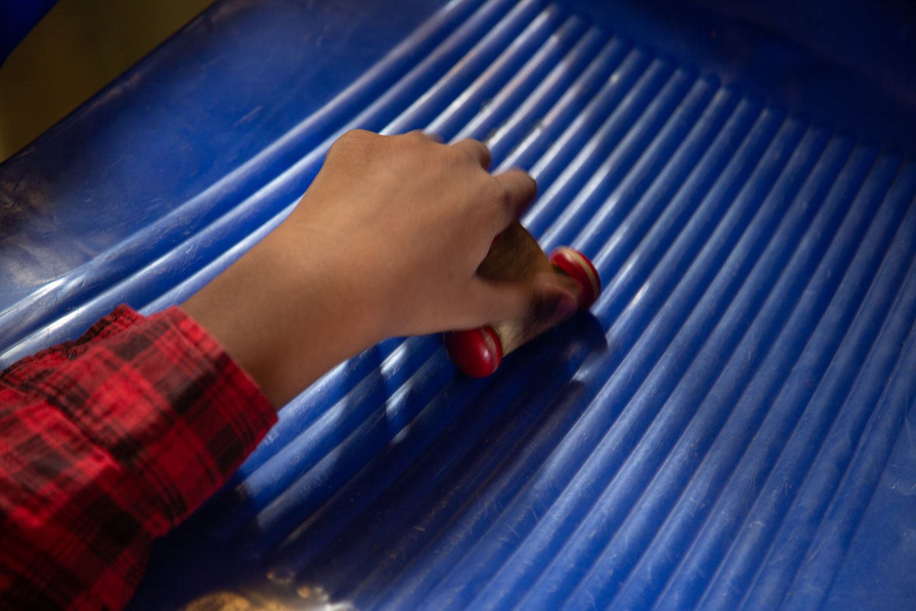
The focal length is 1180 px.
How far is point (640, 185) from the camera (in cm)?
55.6
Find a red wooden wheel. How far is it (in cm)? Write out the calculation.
Position in the image: (474, 350)
Edges: (443, 340), (502, 359)
Size in pixels = sqrt((502 - 443)^2 + (359 - 340)^2) = 62 px
Actual size ≈ 2.4 cm
Distance = focal length * actual size / size in pixels = 1180 * 2.4 / 62 = 45.7 cm
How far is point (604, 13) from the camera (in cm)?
61.9
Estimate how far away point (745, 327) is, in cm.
50.7
